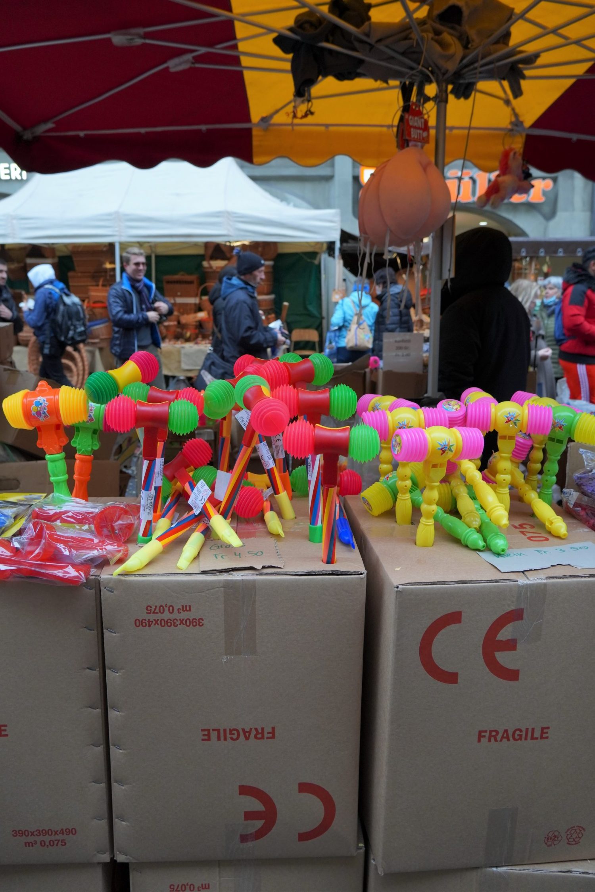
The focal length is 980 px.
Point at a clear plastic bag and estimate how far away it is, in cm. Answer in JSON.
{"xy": [67, 545], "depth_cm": 149.8}
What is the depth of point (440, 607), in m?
1.432
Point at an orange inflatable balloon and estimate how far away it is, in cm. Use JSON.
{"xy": [405, 193], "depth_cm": 209.1}
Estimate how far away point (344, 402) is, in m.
1.586
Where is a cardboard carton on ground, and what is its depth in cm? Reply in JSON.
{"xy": [237, 700], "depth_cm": 148.3}
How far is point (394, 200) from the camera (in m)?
2.104
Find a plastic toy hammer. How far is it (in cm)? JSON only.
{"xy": [152, 428], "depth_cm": 154.1}
